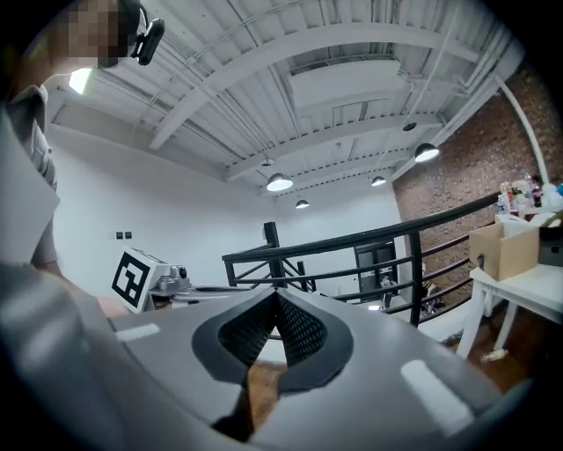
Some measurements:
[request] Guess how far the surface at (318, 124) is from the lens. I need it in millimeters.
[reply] Its depth is about 2237 mm.
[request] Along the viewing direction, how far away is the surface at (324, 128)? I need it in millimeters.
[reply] Roughly 2349 mm.
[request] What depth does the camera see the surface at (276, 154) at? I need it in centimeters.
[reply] Roughly 273.0 cm from the viewpoint.
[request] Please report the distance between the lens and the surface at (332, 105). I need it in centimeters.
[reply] I'd estimate 146.0 cm.
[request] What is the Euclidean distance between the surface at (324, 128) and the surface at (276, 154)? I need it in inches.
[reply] Close to 45.5 in.
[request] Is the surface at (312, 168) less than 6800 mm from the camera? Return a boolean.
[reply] true
